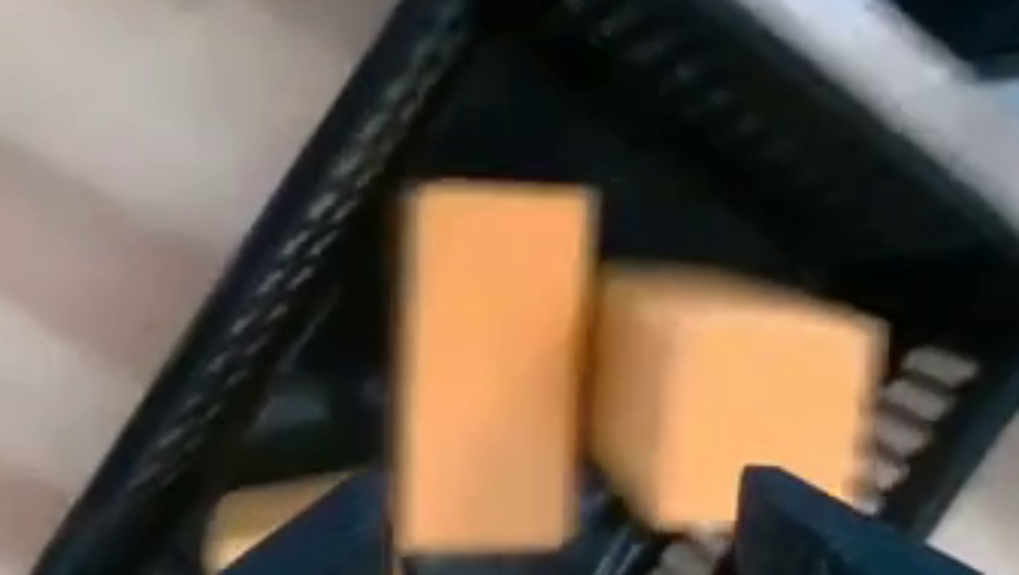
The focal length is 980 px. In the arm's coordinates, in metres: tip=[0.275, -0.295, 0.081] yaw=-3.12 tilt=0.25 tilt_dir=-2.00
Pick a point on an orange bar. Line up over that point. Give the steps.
Orange bar: at (497, 364)
Going straight down, the gripper lands at: (512, 410)
Error right in the image ≈ -0.003 m
Error up in the image ≈ 0.007 m
Image right, in the arm's axes = (cos(yaw), sin(yaw)) = (cos(-3.12), sin(-3.12)) = (-1.000, -0.022)
Image up, in the arm's axes = (-sin(yaw), cos(yaw)) = (0.022, -1.000)
Move = error right · image right + error up · image up = -0.003 · (-1.000, -0.022) + 0.007 · (0.022, -1.000) = (0.003, -0.007) m
Target = tip + move = (0.275, -0.295) + (0.003, -0.007) = (0.278, -0.302) m
Distance to move = √(0.003² + (-0.007)²) = 0.008 m
Lined up before the move (within 0.02 m)? 0.008 < 0.02, so yes
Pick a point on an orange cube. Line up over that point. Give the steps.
Orange cube: at (736, 400)
Going straight down, the gripper lands at: (512, 410)
Error right in the image ≈ 0.028 m
Error up in the image ≈ 0.005 m
Image right, in the arm's axes = (cos(yaw), sin(yaw)) = (cos(-3.12), sin(-3.12)) = (-1.000, -0.022)
Image up, in the arm's axes = (-sin(yaw), cos(yaw)) = (0.022, -1.000)
Move = error right · image right + error up · image up = 0.028 · (-1.000, -0.022) + 0.005 · (0.022, -1.000) = (-0.028, -0.006) m
Target = tip + move = (0.275, -0.295) + (-0.028, -0.006) = (0.247, -0.301) m
Distance to move = √((-0.028)² + (-0.006)²) = 0.029 m
Lined up before the move (within 0.02 m)? 0.029 ≥ 0.02, so no
